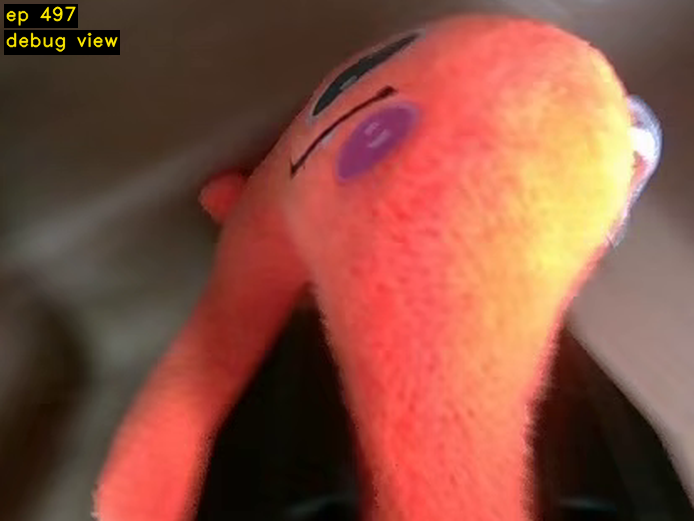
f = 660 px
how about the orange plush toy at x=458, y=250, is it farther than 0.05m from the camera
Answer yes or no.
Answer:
Yes.
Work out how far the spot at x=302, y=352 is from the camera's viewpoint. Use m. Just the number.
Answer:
0.070
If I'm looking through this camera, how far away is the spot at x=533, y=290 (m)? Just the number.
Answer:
0.065
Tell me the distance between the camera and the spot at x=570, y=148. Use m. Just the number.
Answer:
0.068
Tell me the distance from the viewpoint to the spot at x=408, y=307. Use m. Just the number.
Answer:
0.064
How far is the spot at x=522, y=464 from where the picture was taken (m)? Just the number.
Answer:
0.062
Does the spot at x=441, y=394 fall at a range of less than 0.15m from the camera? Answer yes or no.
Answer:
Yes.
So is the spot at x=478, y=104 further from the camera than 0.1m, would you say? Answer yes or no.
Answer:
No.
